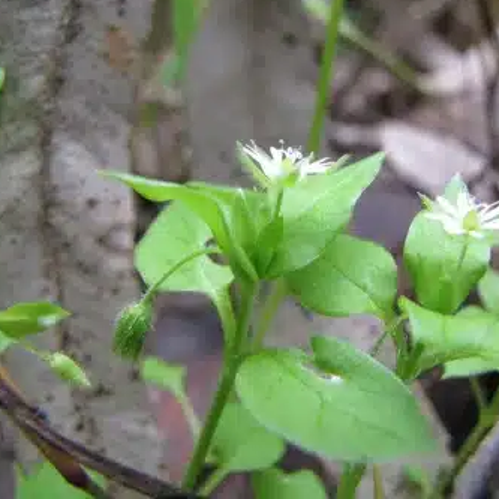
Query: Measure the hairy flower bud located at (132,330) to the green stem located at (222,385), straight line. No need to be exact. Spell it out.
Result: one centimetre
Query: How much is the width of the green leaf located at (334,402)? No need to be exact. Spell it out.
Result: one centimetre
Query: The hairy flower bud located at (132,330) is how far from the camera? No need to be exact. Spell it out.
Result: fourteen centimetres
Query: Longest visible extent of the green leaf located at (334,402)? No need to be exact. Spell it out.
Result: two centimetres
